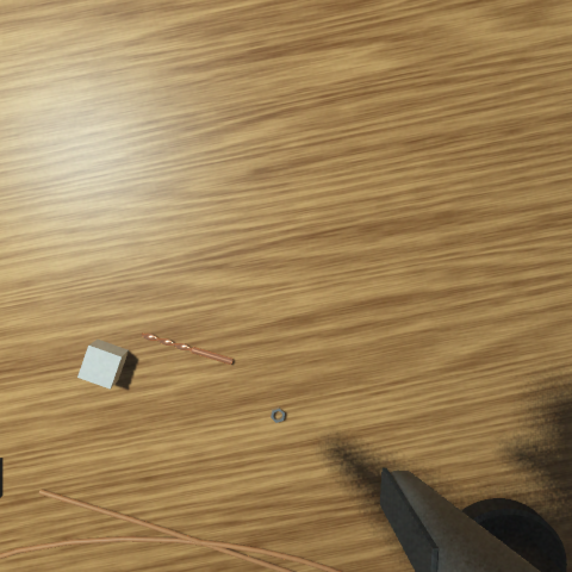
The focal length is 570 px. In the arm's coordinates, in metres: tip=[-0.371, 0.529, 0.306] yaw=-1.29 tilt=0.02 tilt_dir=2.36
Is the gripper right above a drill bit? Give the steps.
Drill bit: pixel (192, 349)
Spot straight below the gripper: (230, 318)
Gap right in the picture ≈ -0.027 m
Gap up in the picture ≈ -0.022 m
Picture right, in the arm's axes = (cos(yaw), sin(yaw)) = (cos(-1.29), sin(-1.29)) = (0.277, -0.961)
Picture up, in the arm's axes = (-sin(yaw), cos(yaw)) = (0.961, 0.277)
Move = gap right × picture right + gap up × picture up = -0.027 × (0.277, -0.961) + (-0.022) × (0.961, 0.277) = (-0.029, 0.020) m
Target = tip + move = (-0.371, 0.529) + (-0.029, 0.020) = (-0.400, 0.549) m
Length of the move = √((-0.029)² + 0.020²) = 0.035 m
Lined up (within 0.02 m)? 0.035 ≥ 0.02, so no
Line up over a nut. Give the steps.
Nut: pixel (279, 418)
Spot straight below the gripper: (230, 318)
Gap right in the picture ≈ 0.039 m
Gap up in the picture ≈ -0.074 m
Picture right, in the arm's axes = (cos(yaw), sin(yaw)) = (cos(-1.29), sin(-1.29)) = (0.277, -0.961)
Picture up, in the arm's axes = (-sin(yaw), cos(yaw)) = (0.961, 0.277)
Move = gap right × picture right + gap up × picture up = 0.039 × (0.277, -0.961) + (-0.074) × (0.961, 0.277) = (-0.060, -0.058) m
Target = tip + move = (-0.371, 0.529) + (-0.060, -0.058) = (-0.431, 0.471) m
Length of the move = √((-0.060)² + (-0.058)²) = 0.083 m
Lined up before moving (within 0.02 m)? 0.083 ≥ 0.02, so no
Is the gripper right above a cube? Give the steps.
Cube: pixel (103, 364)
Spot straight below the gripper: (230, 318)
Gap right in the picture ≈ -0.088 m
Gap up in the picture ≈ -0.031 m
Picture right, in the arm's axes = (cos(yaw), sin(yaw)) = (cos(-1.29), sin(-1.29)) = (0.277, -0.961)
Picture up, in the arm's axes = (-sin(yaw), cos(yaw)) = (0.961, 0.277)
Move = gap right × picture right + gap up × picture up = -0.088 × (0.277, -0.961) + (-0.031) × (0.961, 0.277) = (-0.054, 0.076) m
Target = tip + move = (-0.371, 0.529) + (-0.054, 0.076) = (-0.425, 0.605) m
Length of the move = √((-0.054)² + 0.076²) = 0.093 m
Lined up (within 0.02 m)? 0.093 ≥ 0.02, so no
